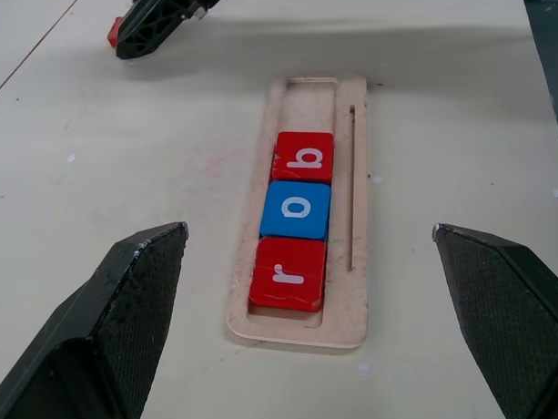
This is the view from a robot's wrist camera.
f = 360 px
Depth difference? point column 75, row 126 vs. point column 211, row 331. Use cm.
about 7.5cm
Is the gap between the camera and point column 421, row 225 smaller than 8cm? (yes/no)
no
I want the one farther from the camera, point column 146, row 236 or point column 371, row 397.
point column 371, row 397
